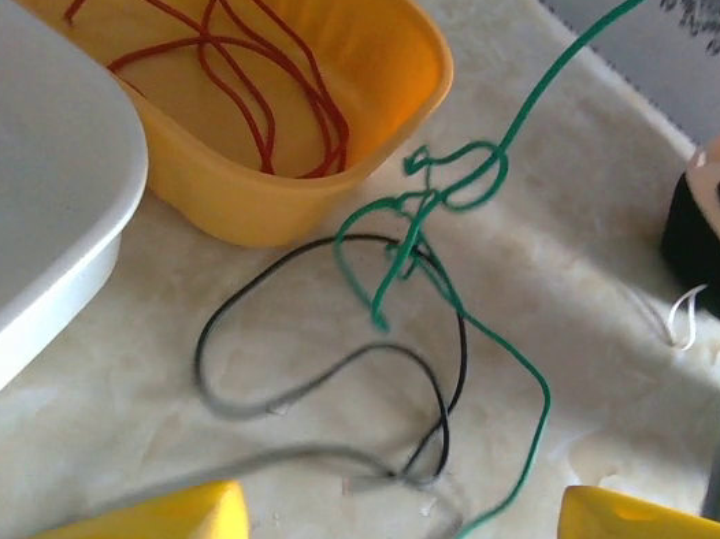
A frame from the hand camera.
**Which direction, left or right, would you tug the white tray seen at (x=56, y=133) to get it nearer the middle of the image? Format: JSON**
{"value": "right"}

**In a per-half count of items, which half's total, right or left, does the white tray seen at (x=56, y=133) not add to? Format: JSON**
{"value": "right"}

